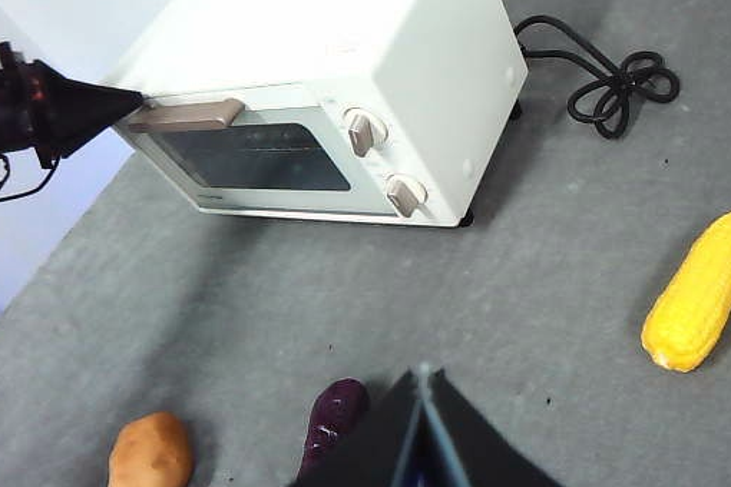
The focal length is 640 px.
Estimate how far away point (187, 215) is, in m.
0.825
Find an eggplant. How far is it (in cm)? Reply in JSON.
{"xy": [336, 421], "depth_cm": 48.7}
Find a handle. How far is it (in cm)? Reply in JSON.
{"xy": [188, 115], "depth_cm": 55.4}
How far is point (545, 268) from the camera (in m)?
0.540
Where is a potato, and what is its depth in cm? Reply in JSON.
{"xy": [152, 463], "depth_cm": 52.5}
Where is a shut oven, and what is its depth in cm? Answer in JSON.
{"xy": [323, 76], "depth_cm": 46.4}
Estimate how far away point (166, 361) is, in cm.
67.0
